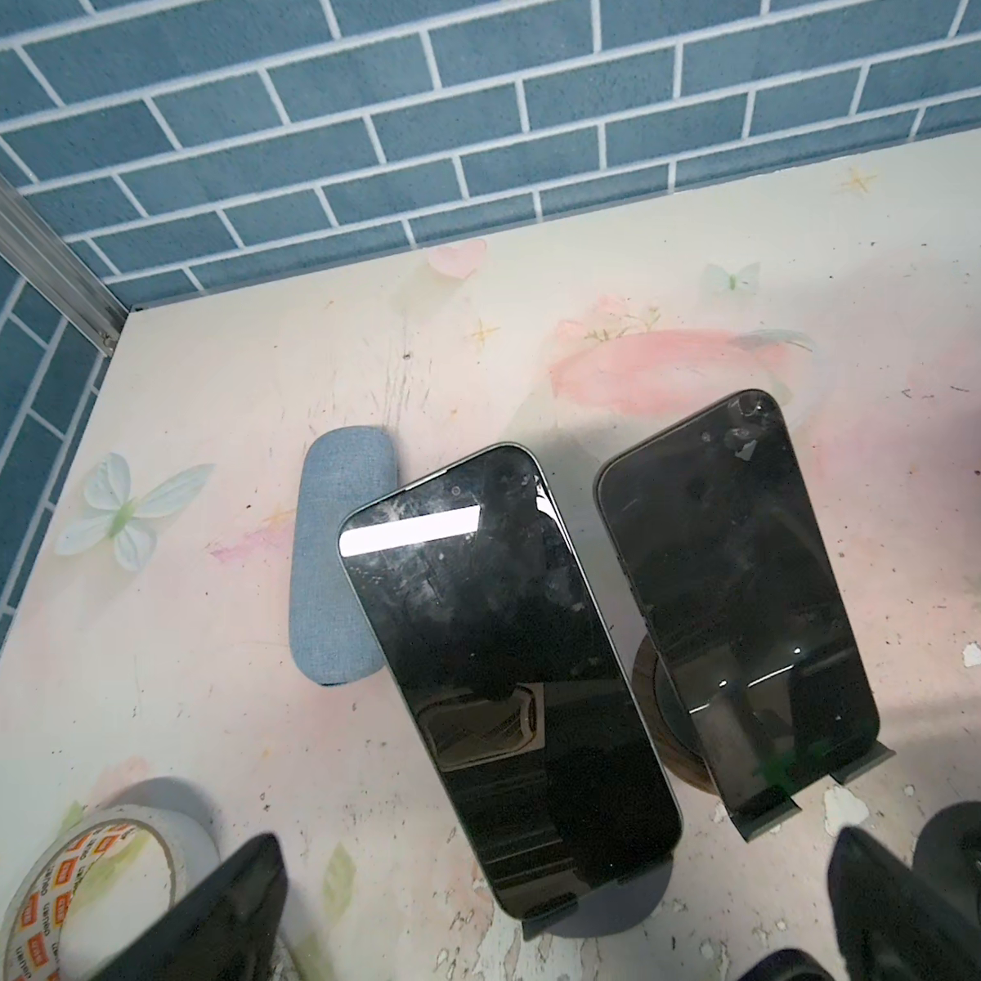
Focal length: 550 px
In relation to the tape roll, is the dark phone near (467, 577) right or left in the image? Right
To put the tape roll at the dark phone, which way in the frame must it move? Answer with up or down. Up
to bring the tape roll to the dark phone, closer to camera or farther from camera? Closer
